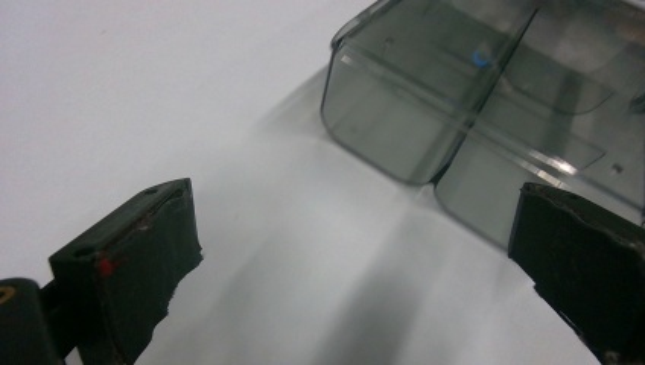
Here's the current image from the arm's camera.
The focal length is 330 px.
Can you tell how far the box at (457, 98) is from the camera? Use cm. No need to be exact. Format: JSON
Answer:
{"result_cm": 19}
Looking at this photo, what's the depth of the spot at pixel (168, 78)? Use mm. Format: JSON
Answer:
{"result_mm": 161}
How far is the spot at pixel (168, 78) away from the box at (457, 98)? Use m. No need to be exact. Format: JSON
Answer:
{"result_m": 0.16}
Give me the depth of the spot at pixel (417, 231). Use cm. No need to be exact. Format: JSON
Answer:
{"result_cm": 14}
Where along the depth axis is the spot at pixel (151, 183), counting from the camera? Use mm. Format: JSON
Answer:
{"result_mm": 129}
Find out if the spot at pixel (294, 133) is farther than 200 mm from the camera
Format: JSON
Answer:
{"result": false}
